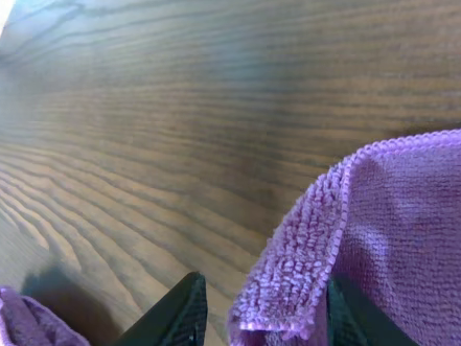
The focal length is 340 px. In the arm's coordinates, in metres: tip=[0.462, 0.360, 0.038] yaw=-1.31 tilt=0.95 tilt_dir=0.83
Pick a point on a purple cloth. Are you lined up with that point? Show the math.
Purple cloth: pixel (451, 216)
Going straight down, the gripper lands at: (267, 298)
Error right in the image ~ 0.044 m
Error up in the image ~ 0.026 m
Image right, in the arm's axes = (cos(yaw), sin(yaw)) = (cos(-1.31), sin(-1.31)) = (0.258, -0.966)
Image up, in the arm's axes = (-sin(yaw), cos(yaw)) = (0.966, 0.258)
Move = error right * image right + error up * image up = 0.044 * (0.258, -0.966) + 0.026 * (0.966, 0.258) = (0.036, -0.036) m
New position = tip + move = (0.462, 0.360) + (0.036, -0.036) = (0.498, 0.324) m
Distance to move = sqrt(0.036**2 + (-0.036)**2) = 0.051 m
Lined up (within 0.02 m)? 0.051 >= 0.02, so no
